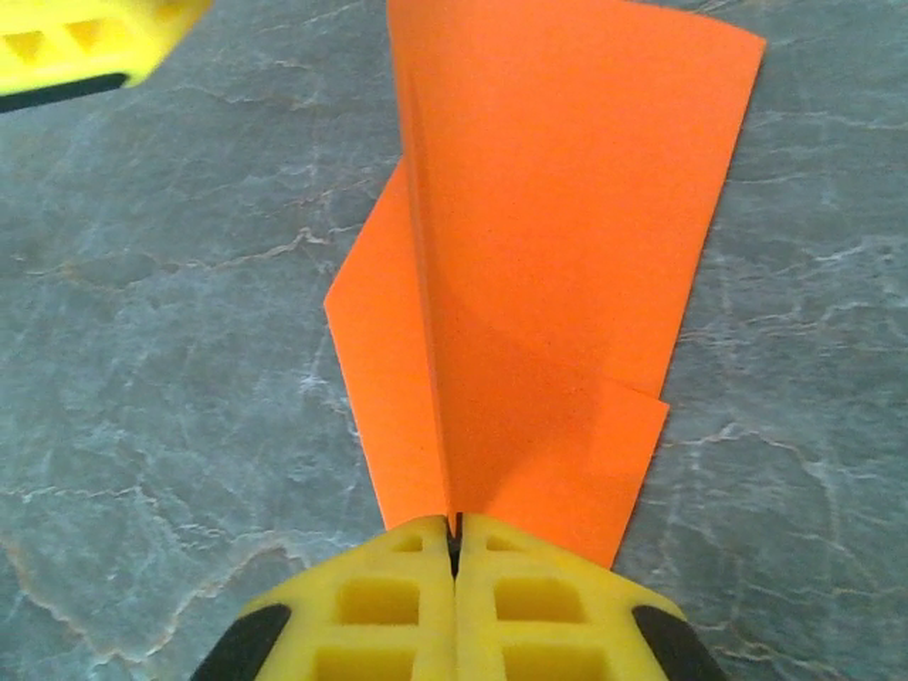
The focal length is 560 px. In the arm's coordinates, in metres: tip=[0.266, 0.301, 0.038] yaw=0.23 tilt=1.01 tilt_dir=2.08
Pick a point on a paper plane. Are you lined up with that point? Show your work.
Paper plane: pixel (552, 241)
Going straight down, the gripper lands at: (507, 560)
Gap right in the image ≈ 0.016 m
Gap up in the image ≈ 0.072 m
Image right, in the arm's axes = (cos(yaw), sin(yaw)) = (cos(0.23), sin(0.23)) = (0.974, 0.228)
Image up, in the arm's axes = (-sin(yaw), cos(yaw)) = (-0.228, 0.974)
Move = gap right * image right + gap up * image up = 0.016 * (0.974, 0.228) + 0.072 * (-0.228, 0.974) = (-0.001, 0.074) m
New position = tip + move = (0.266, 0.301) + (-0.001, 0.074) = (0.265, 0.375) m
Distance to move = sqrt((-0.001)^2 + 0.074^2) = 0.074 m
Lined up (within 0.02 m)? 0.074 >= 0.02, so no
